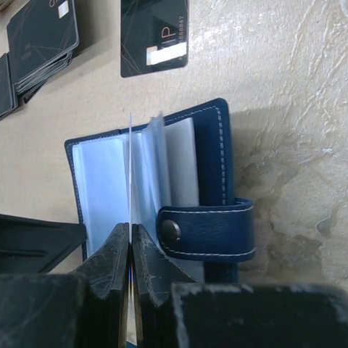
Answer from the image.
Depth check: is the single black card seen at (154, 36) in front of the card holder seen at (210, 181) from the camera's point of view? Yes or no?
No

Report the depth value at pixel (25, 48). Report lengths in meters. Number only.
0.242

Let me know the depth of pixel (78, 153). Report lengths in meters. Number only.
0.177

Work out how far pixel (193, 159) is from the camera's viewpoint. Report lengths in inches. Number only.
5.4

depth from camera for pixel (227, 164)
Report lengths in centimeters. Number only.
13.4

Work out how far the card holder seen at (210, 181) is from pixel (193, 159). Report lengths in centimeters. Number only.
1.2

